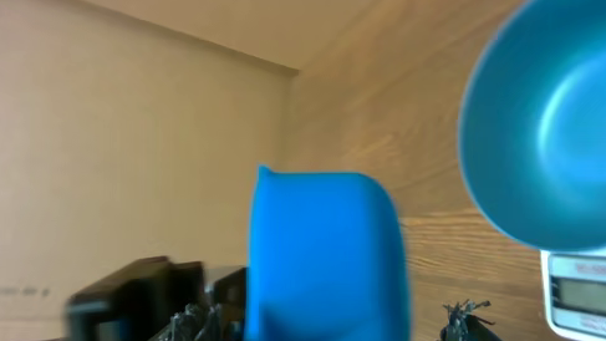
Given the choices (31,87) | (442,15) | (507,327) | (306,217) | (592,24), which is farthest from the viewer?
(31,87)

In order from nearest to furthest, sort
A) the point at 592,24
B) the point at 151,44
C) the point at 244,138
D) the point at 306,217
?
the point at 306,217
the point at 592,24
the point at 151,44
the point at 244,138

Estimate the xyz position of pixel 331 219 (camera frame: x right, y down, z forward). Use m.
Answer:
(0.008, 0.014, 0.114)

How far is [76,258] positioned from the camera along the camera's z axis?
762 mm

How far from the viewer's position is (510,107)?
303 mm

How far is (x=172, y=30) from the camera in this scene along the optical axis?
2.927ft

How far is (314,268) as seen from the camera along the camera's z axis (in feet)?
0.352

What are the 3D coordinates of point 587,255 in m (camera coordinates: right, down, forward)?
(0.205, 0.061, 0.271)

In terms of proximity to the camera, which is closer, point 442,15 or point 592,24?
point 592,24

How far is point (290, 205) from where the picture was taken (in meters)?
0.115

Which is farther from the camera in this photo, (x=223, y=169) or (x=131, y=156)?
(x=223, y=169)

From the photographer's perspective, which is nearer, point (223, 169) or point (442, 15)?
point (442, 15)

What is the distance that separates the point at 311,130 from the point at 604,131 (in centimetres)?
63.0

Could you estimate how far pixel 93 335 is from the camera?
5.01 inches

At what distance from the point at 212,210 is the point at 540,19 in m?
0.747

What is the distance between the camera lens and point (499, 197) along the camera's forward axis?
0.280m

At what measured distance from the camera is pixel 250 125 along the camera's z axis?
37.87 inches

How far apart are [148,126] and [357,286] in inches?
32.33

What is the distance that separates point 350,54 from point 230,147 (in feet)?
1.152

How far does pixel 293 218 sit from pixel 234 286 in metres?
0.135

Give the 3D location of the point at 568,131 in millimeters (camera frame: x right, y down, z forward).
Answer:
(197, -29, 284)

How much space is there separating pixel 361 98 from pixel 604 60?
42.8 cm

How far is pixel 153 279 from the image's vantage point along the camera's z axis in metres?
0.156
